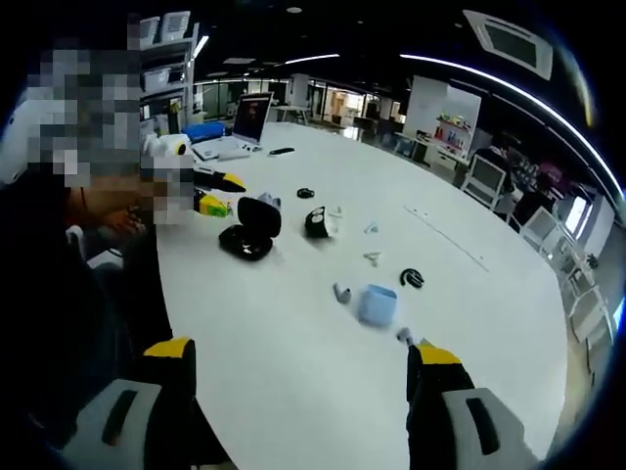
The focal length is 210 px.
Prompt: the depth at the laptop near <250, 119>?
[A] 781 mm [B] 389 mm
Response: [A]

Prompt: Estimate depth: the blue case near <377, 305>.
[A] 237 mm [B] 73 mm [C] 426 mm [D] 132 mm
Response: [A]

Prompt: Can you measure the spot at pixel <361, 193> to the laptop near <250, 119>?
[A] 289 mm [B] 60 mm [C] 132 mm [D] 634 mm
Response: [D]

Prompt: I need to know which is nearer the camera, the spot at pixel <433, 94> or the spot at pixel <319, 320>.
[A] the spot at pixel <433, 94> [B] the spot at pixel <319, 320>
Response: [B]

